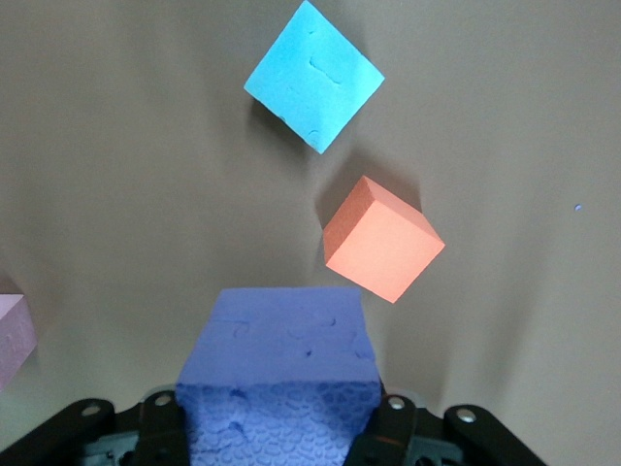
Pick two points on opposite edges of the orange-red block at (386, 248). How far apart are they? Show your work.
Actual span ≈ 8.2 cm
Opposite edges: (335, 212), (420, 272)
Span in the image = √((420 - 335)² + (272 - 212)²) = 104 px
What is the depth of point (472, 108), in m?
0.28
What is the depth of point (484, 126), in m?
0.28
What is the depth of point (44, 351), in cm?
37.9
